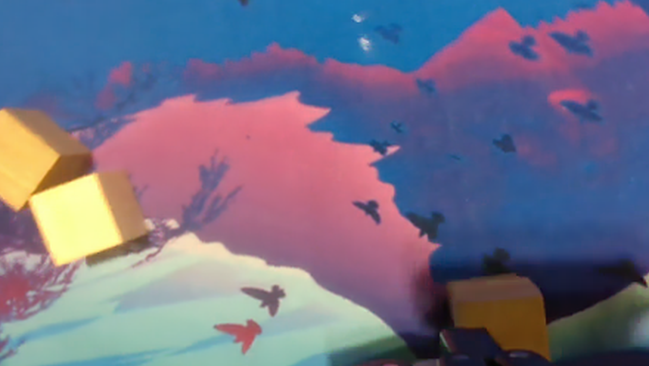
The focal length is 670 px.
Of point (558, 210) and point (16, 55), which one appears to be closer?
point (558, 210)

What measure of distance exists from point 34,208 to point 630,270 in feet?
0.819

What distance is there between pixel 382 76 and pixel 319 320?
0.112 m

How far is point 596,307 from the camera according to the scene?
0.278 metres

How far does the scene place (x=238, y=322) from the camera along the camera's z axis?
0.988ft

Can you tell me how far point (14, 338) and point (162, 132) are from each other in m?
0.119

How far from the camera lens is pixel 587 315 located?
0.279m

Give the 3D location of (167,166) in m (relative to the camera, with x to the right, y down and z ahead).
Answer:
(-0.071, -0.008, 0.305)

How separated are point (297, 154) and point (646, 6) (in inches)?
6.29

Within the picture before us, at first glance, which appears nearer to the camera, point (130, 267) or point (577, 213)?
point (577, 213)

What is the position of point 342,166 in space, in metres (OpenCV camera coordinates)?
(0.008, -0.007, 0.294)

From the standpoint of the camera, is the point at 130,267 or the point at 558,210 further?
the point at 130,267

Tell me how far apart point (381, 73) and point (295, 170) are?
57 millimetres

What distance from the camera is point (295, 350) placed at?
0.297 m

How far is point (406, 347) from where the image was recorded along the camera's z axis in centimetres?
29.0

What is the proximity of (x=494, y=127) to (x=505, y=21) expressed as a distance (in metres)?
0.045

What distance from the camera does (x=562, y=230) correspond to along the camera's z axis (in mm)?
280

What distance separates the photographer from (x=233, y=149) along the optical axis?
0.301 meters

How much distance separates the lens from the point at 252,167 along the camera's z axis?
0.983 ft

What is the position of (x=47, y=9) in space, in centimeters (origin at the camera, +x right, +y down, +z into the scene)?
(-12.6, -7.9, 31.3)

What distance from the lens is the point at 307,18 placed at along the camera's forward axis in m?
0.295
